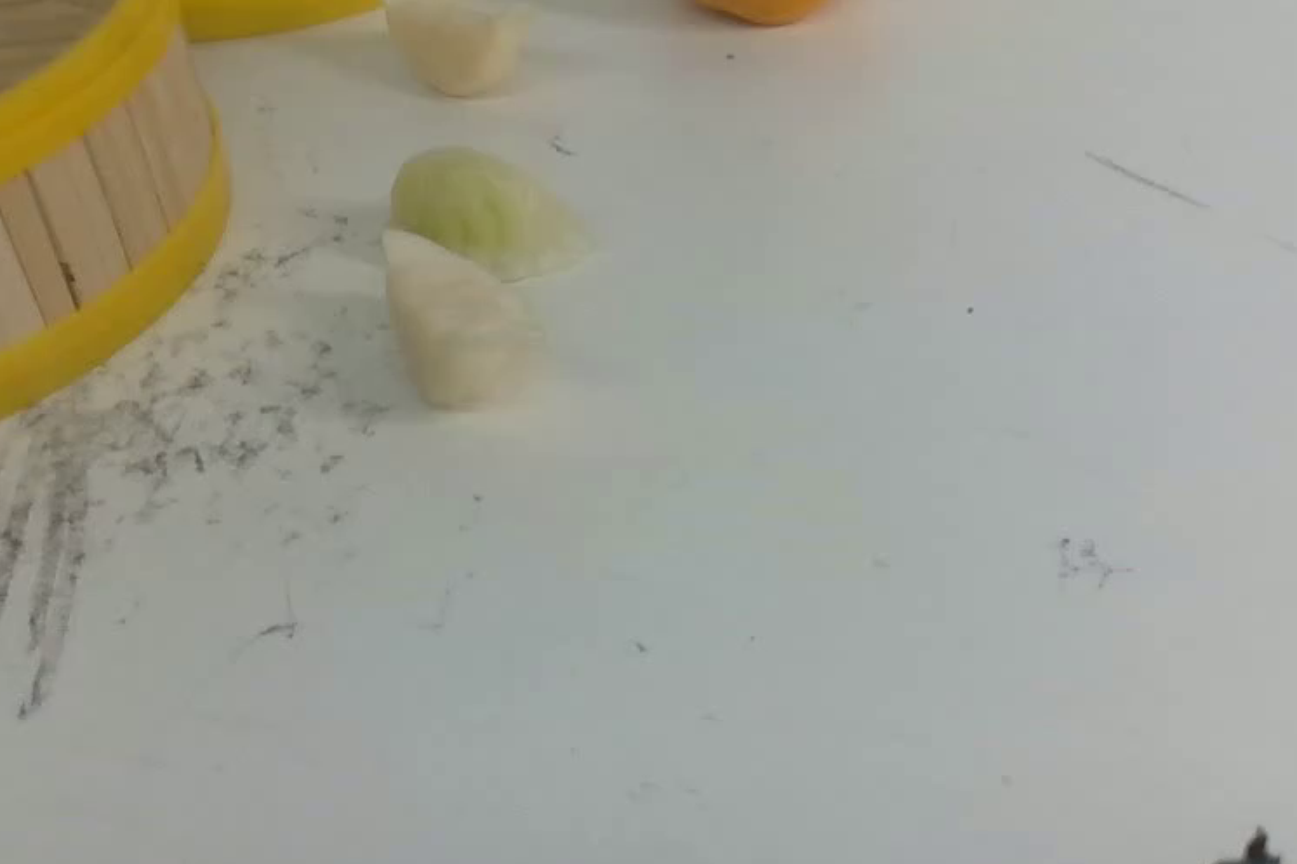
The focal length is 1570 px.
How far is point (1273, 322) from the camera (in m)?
0.378
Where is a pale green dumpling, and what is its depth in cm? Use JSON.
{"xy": [470, 204], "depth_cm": 40.9}
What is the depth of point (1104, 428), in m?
0.354
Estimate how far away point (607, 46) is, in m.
0.514
